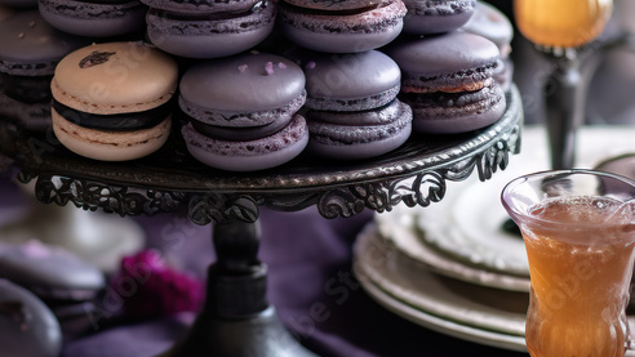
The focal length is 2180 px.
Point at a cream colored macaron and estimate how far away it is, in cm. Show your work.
Position in the image: (114, 99)
Edge pixels: (53, 126), (177, 72)
Size in pixels = √((177 − 53)² + (126 − 72)²) = 135 px
Physical size ≈ 5.0 cm
Distance from the camera = focal length × physical size / size in pixels = 2180 × 5.0 / 135 = 80.7 cm
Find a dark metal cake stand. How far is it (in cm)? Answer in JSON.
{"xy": [235, 308], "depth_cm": 90.1}
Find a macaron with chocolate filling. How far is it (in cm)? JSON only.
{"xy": [208, 1], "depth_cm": 79.2}
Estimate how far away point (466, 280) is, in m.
0.931
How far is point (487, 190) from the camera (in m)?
1.016
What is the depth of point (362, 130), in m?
0.805
